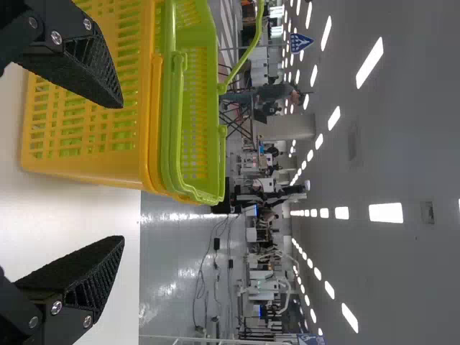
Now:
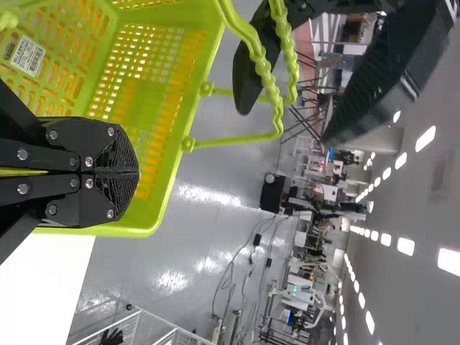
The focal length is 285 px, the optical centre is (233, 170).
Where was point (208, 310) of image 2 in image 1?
[190, 323]
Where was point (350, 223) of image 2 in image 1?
[289, 209]
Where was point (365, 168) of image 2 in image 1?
[290, 156]
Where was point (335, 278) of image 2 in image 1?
[290, 262]
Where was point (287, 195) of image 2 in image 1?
[233, 194]
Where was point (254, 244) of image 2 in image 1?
[215, 249]
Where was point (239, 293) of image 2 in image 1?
[213, 299]
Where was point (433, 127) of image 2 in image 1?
[338, 107]
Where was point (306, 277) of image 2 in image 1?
[265, 268]
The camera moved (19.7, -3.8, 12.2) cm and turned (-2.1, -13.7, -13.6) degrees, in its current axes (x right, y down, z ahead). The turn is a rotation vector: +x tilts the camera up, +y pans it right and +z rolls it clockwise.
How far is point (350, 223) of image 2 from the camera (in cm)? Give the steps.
In image 1: (289, 209)
Lens distortion: small
Corrected for the turn = (289, 209) rotated by (2.1, 13.7, 13.6) degrees = (353, 222)
Disparity in x = 353 - 350 = 3 px, too small to triangulate
Depth by eye ≈ 932.2 cm
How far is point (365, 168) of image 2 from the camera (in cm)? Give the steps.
In image 1: (290, 156)
Lens distortion: small
Corrected for the turn = (290, 156) rotated by (2.1, 13.7, 13.6) degrees = (369, 167)
Disparity in x = 369 - 365 = 4 px, too small to triangulate
Depth by eye ≈ 902.2 cm
